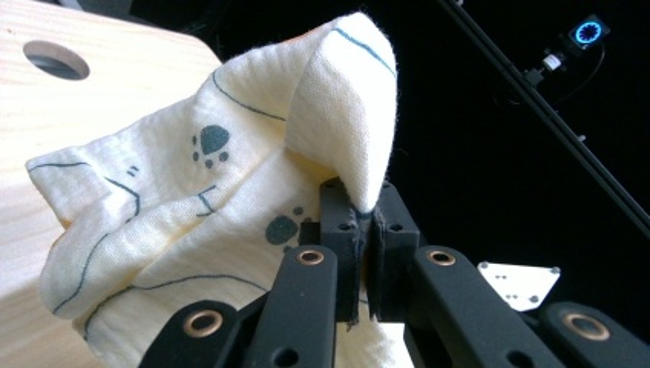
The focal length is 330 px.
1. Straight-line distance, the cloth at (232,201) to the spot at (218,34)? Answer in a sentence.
The distance from the cloth at (232,201) to the spot at (218,34) is 1.519 metres.
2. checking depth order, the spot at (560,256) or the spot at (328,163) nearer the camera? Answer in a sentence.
Weighing the spot at (560,256) against the spot at (328,163) for camera distance, the nearer is the spot at (328,163).
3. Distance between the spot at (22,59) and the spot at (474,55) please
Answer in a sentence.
The Euclidean distance from the spot at (22,59) to the spot at (474,55) measures 1.092 metres.
